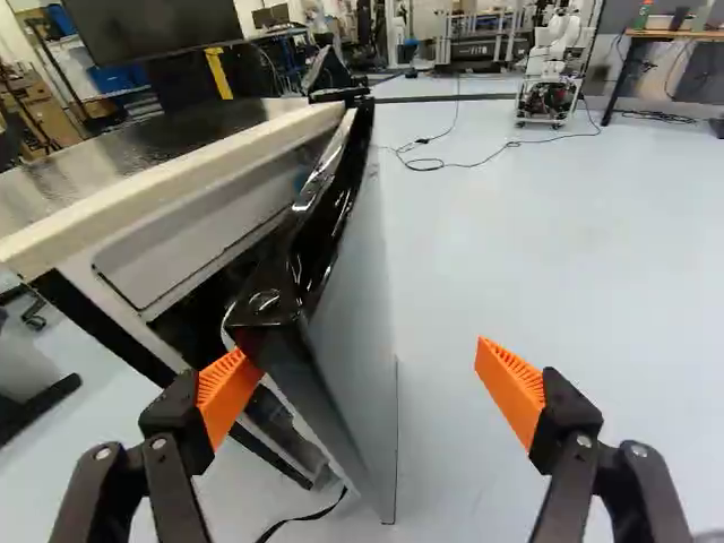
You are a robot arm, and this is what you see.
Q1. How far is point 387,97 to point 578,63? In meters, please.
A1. 2.822 meters

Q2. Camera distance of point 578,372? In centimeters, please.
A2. 87.0 centimeters

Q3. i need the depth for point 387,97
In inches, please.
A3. 174.0 inches

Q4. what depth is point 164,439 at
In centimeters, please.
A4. 10.1 centimeters

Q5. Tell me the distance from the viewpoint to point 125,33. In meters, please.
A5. 2.468 meters

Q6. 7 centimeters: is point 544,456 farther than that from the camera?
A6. yep

